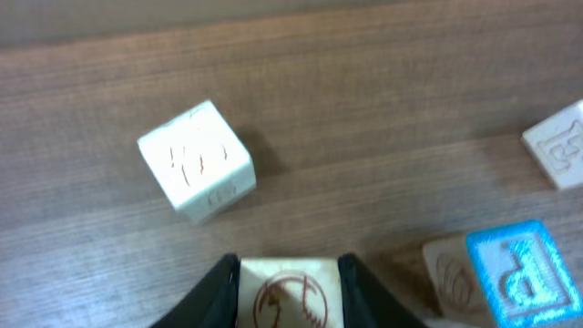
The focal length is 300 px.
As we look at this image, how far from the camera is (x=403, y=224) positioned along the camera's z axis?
13.1cm

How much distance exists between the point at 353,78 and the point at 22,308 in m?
0.177

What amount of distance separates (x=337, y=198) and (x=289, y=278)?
61 millimetres

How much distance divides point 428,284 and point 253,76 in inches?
5.06

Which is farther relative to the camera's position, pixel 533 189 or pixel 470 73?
pixel 470 73

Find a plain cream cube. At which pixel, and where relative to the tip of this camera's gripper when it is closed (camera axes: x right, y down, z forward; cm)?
(197, 163), offset (-3.3, -3.4, 0.9)

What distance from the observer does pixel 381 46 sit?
170mm

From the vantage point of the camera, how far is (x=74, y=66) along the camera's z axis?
15.5 centimetres

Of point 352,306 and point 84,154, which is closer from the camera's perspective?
point 352,306

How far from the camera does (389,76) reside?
0.162 meters

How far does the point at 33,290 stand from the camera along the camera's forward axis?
0.376ft

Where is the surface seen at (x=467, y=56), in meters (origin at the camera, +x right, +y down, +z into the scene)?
(0.102, -0.063, 0.171)

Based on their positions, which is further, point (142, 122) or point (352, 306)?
point (142, 122)

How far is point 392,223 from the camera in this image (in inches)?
5.17

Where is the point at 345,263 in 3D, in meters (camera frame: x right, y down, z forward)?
(0.015, 0.028, 0.085)

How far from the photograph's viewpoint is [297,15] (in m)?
0.175

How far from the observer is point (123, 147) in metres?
0.139

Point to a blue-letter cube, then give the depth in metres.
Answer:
(510,272), 0.095 metres

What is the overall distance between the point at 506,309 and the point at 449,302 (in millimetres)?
22
